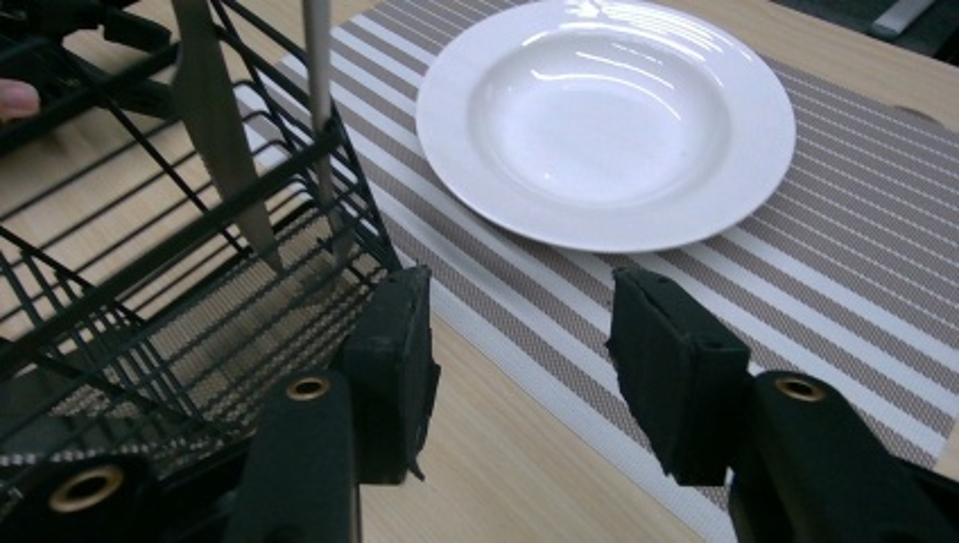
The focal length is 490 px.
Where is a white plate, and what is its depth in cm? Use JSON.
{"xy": [607, 123], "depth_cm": 30.9}
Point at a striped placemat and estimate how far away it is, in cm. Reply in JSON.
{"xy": [826, 279], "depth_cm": 25.4}
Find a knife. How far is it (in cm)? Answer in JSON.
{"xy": [202, 87], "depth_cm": 17.7}
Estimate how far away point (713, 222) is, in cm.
23.5
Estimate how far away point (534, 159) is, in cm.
29.6
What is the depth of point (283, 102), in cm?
34.9
